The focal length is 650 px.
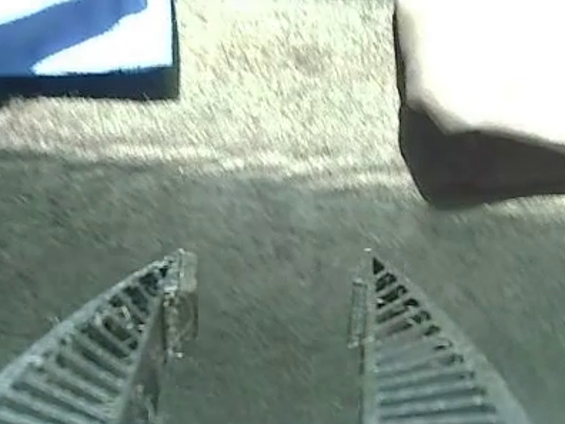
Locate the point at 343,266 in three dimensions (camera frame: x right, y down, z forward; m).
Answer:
(0.020, 0.018, 0.221)

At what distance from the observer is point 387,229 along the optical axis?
224 mm

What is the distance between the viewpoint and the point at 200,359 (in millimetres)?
212

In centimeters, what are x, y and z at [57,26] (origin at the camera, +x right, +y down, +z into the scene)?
(-7.4, -6.2, 20.6)

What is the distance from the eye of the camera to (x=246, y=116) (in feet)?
0.72

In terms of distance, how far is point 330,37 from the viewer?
0.23 metres

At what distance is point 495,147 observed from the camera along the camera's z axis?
22.6cm

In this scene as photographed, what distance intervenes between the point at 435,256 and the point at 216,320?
76 millimetres

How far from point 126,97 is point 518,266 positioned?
14.4cm

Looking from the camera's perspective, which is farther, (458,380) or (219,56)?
(219,56)

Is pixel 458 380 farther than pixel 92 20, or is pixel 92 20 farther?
pixel 92 20

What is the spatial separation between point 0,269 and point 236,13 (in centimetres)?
11.8

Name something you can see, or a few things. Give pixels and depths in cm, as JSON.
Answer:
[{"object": "folded grey-brown shirt", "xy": [535, 24], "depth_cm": 21.5}]

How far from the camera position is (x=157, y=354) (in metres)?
0.11

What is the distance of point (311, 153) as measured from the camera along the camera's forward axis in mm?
222

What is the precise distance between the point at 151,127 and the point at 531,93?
12.2 centimetres

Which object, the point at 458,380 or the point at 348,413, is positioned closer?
the point at 458,380

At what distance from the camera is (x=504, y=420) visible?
0.09 metres
